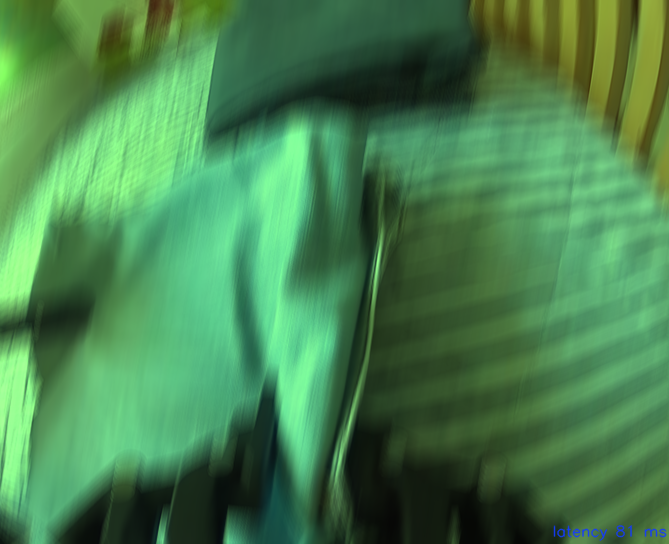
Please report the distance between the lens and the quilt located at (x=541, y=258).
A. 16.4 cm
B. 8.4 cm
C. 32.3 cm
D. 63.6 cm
A
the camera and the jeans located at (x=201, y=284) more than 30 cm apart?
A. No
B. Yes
A
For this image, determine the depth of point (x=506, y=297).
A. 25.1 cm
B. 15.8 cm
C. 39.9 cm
B
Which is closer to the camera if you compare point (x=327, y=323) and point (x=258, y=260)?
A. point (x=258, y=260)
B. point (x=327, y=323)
B
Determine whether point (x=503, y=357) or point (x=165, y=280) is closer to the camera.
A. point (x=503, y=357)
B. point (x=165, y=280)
A
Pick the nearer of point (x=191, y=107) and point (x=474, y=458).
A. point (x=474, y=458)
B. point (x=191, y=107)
A
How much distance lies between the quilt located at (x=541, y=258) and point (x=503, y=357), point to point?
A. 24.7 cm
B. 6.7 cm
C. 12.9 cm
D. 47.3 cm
B
